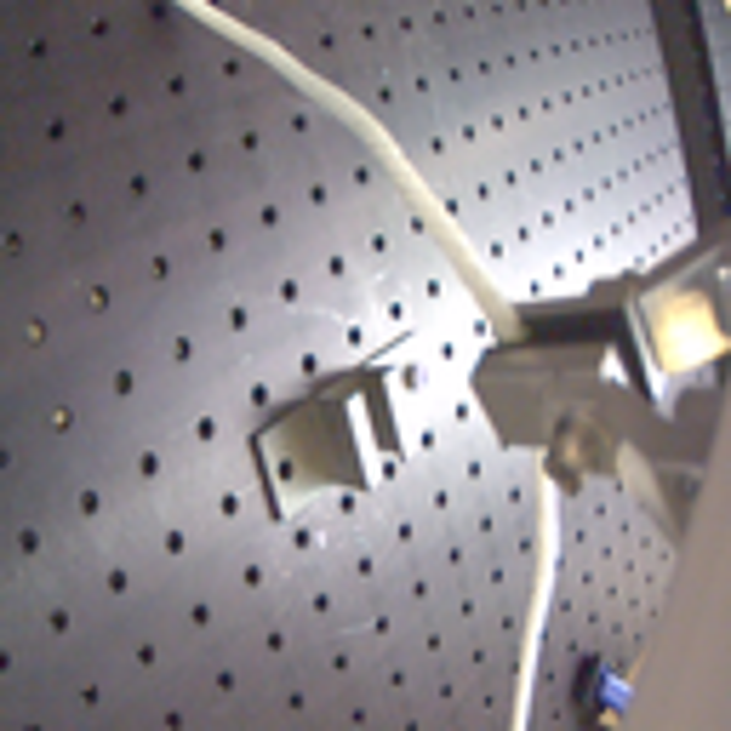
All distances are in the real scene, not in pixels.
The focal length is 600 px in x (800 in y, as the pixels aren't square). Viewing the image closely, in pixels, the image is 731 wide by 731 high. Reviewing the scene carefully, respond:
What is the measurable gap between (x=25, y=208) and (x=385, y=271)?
152 millimetres

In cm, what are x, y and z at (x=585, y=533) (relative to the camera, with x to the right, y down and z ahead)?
(13.4, 7.7, 35.5)

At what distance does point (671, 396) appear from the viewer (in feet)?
1.368

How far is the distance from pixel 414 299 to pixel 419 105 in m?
0.071

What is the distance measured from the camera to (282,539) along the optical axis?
24.0 cm

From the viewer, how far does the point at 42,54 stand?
0.194 m

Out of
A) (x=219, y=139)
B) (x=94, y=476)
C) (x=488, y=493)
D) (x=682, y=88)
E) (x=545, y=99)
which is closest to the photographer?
(x=94, y=476)

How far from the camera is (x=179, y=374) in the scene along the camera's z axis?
216mm

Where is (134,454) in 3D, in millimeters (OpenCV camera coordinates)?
(-86, 23, 206)

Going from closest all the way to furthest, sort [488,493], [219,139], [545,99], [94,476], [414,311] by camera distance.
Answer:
[94,476] < [219,139] < [414,311] < [488,493] < [545,99]

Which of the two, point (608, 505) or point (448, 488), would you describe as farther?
point (608, 505)

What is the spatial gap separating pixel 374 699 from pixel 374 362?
119 mm

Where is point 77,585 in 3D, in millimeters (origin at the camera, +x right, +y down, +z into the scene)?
(-105, 58, 193)

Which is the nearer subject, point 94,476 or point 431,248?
point 94,476

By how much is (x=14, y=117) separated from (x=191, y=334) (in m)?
0.090

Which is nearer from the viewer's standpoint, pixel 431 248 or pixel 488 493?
pixel 431 248

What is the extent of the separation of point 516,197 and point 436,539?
0.145 m

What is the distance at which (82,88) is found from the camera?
0.191 m

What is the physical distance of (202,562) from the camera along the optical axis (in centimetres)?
22.1

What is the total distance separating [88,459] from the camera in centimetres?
19.6

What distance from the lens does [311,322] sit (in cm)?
24.7

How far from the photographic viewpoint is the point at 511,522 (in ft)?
1.037

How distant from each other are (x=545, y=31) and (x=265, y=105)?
194mm
